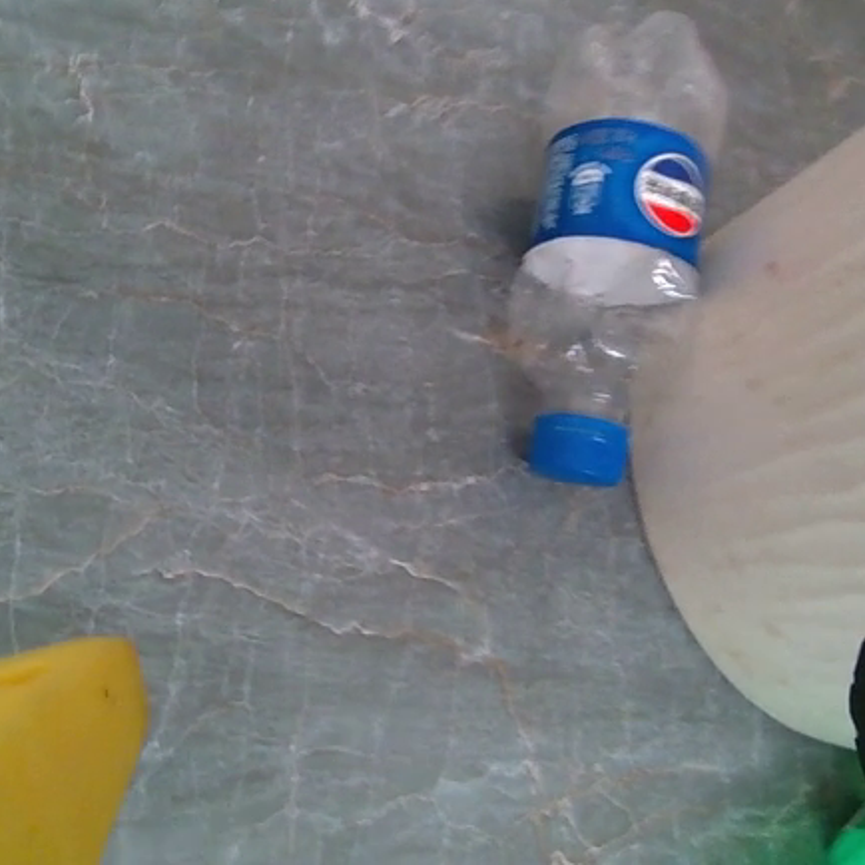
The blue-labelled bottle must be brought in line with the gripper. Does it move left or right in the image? left
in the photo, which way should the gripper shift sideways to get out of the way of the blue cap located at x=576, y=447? left
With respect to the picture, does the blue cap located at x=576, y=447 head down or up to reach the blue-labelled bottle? up
